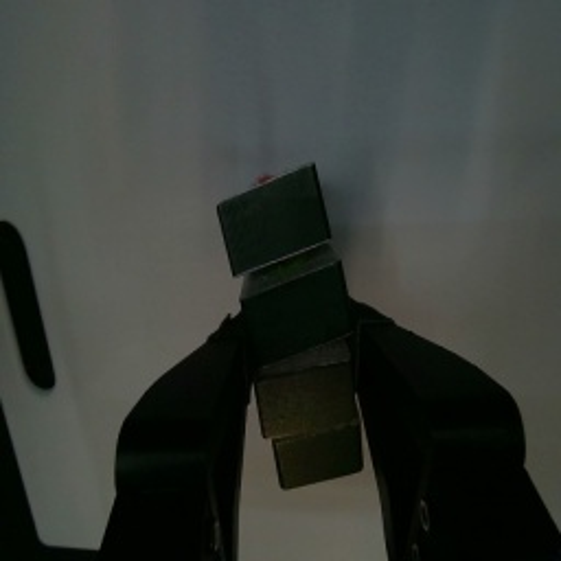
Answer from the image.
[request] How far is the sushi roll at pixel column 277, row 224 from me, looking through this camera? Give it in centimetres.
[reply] Approx. 11.5 centimetres.
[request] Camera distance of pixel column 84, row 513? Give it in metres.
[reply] Approx. 0.243 metres.
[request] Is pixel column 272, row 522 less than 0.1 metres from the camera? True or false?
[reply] False.
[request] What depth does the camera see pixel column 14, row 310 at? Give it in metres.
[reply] Approx. 0.213 metres.
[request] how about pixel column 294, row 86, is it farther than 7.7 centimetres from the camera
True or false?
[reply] True.
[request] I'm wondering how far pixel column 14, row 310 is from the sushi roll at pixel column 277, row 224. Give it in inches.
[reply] Approx. 7.7 inches.
